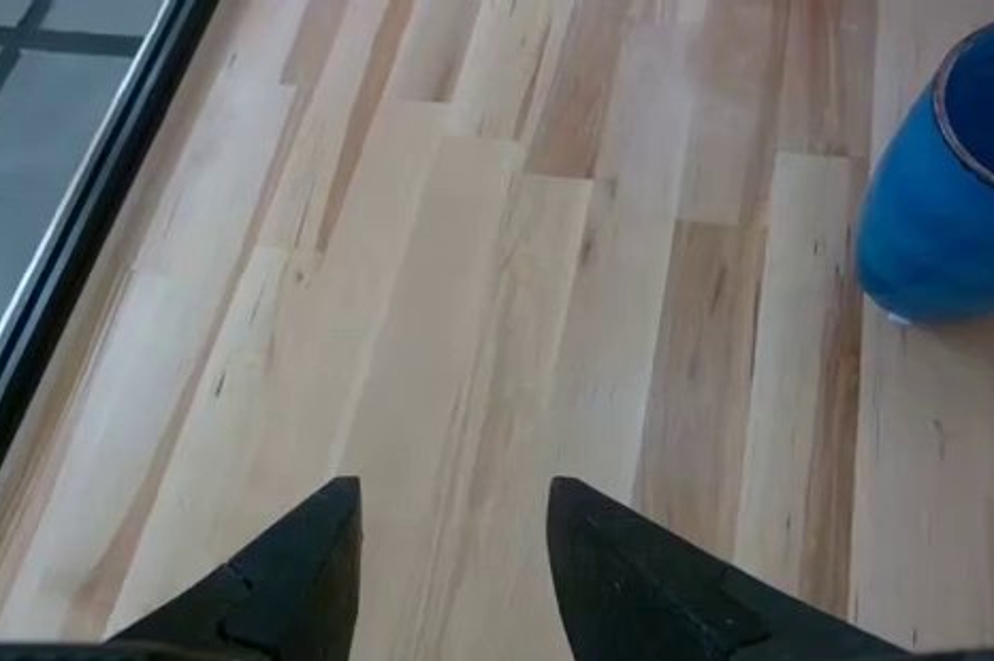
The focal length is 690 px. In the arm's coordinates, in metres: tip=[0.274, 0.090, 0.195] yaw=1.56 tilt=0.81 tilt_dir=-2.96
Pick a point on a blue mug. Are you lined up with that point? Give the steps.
Blue mug: pixel (967, 246)
Going straight down, the gripper lands at: (525, 636)
Error right in the picture ~ 0.173 m
Error up in the picture ~ 0.123 m
Picture right, in the arm's axes = (cos(yaw), sin(yaw)) = (cos(1.56), sin(1.56)) = (0.011, 1.000)
Picture up, in the arm's axes = (-sin(yaw), cos(yaw)) = (-1.000, 0.011)
Move = error right * picture right + error up * picture up = 0.173 * (0.011, 1.000) + 0.123 * (-1.000, 0.011) = (-0.121, 0.174) m
Goal = tip + move = (0.274, 0.090) + (-0.121, 0.174) = (0.153, 0.264) m
Distance to move = sqrt((-0.121)**2 + 0.174**2) = 0.212 m
Lined up (within 0.02 m)? 0.212 >= 0.02, so no
